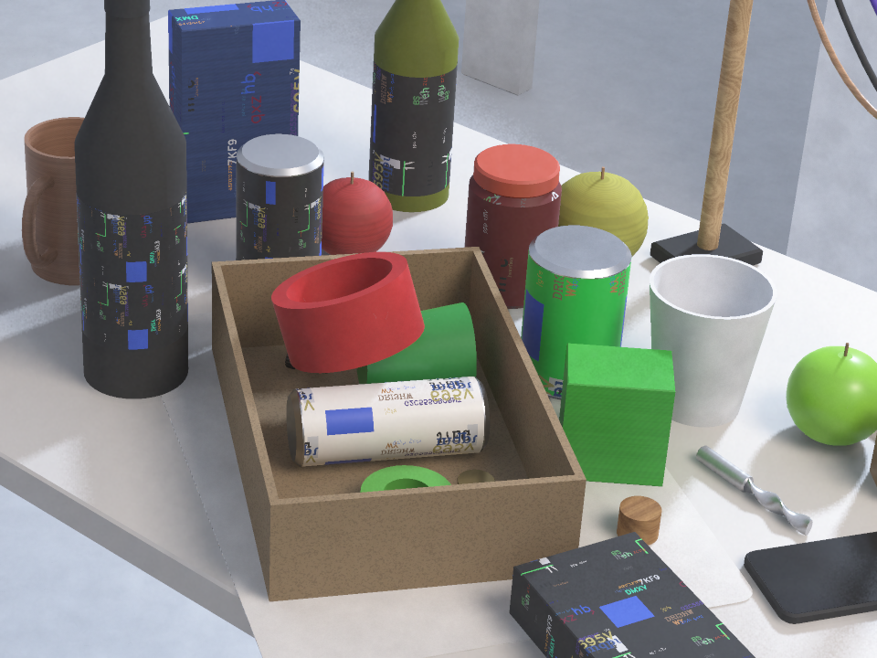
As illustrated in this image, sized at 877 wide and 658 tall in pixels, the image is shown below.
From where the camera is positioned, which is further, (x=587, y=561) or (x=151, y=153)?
(x=151, y=153)

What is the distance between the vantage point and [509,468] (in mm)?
1443

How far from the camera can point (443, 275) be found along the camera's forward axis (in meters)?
1.56

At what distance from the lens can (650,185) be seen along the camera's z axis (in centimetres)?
362.6

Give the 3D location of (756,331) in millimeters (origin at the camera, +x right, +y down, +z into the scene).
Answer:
(224, 2, 1465)

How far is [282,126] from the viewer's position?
5.599 feet

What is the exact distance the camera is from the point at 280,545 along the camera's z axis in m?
1.29

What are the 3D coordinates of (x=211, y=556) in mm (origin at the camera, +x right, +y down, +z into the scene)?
(-147, 147, 1348)

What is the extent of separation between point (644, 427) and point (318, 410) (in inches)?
8.70

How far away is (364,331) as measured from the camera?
140.4cm

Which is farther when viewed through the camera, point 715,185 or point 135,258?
point 715,185

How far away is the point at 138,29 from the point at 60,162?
8.94 inches

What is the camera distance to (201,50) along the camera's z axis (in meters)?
1.65

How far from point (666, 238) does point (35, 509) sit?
4.155 feet

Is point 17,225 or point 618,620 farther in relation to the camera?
point 17,225

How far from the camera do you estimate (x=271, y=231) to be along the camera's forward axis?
157.2 cm

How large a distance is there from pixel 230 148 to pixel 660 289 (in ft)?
1.31

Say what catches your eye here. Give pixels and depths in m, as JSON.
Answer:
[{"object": "box", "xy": [618, 411], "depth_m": 1.408}, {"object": "jar", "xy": [512, 211], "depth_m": 1.580}]
